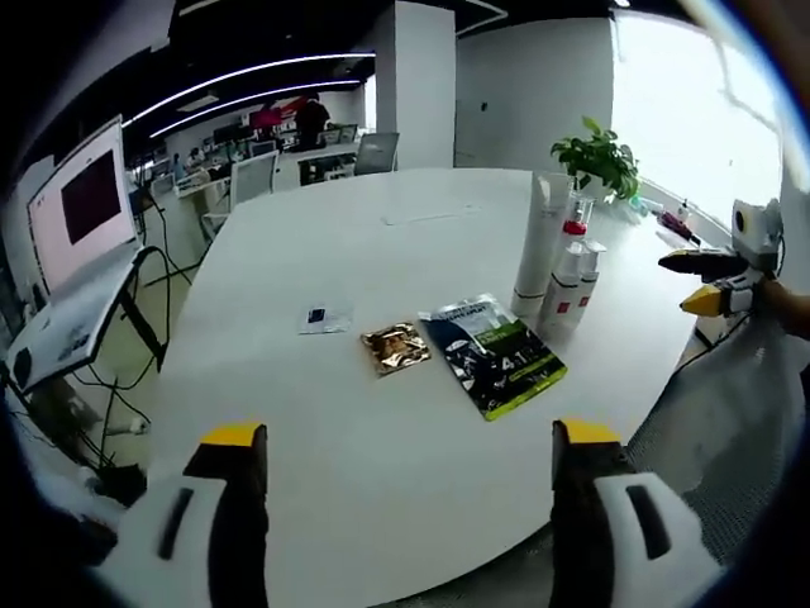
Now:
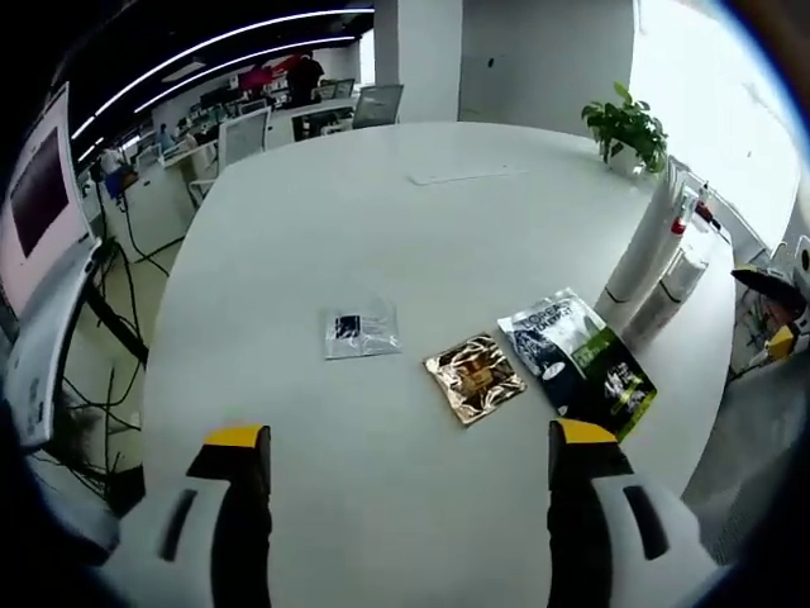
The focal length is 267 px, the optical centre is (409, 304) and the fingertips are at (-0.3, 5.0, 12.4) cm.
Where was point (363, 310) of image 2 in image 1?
[329, 306]
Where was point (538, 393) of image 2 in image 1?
[441, 360]
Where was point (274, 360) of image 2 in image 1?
[264, 335]
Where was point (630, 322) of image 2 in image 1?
[538, 313]
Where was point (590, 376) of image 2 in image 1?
[490, 352]
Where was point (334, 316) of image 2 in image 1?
[309, 309]
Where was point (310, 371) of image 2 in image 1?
[287, 341]
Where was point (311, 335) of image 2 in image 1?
[291, 320]
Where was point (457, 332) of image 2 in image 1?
[390, 321]
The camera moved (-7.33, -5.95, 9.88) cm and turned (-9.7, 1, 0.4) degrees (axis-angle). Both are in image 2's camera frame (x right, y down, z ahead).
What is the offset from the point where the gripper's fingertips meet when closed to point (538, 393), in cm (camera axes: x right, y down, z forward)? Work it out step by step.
Match in image 1: (441, 360)
Lens distortion: too large to triangulate
Depth by eye ≈ 18.8 cm
Right of the camera ≈ 10.3 cm
Down from the camera ≈ 7.2 cm
From the fingertips = (right, down, depth) - fingertips = (10.3, 7.2, 18.8) - (-0.3, 5.0, 12.4) = (10.6, 2.2, 6.4) cm
Would the fingertips close on that exact spot? no
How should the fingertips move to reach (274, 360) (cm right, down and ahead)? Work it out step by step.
Match in image 1: (264, 335)
Lens distortion: significant, but it mostly cancels in the depth
Without the rotation = (264, 335) rotated by (9.7, -1, -0.4) degrees = (259, 291)
Shift in y = 291 - 360 = -69 px
Pixels from centre = 291 - 304 = -13 px
Depth = (focal length × move down - pixels from centre × move ahead) / shift = (267 × (-5.95) - (-13) × 9.88) / (-69) = (-1588.65 - (-128.44)) / (-69) = -1460.21 / (-69) = 21.2 cm
Right of the camera ≈ -12.1 cm
Down from the camera ≈ 5.0 cm
From the fingertips = (right, down, depth) - fingertips = (-12.1, 5.0, 21.2) - (-0.3, 5.0, 12.4) = (-11.8, 0.0, 8.8) cm
Would the fingertips close on that exact spot? no
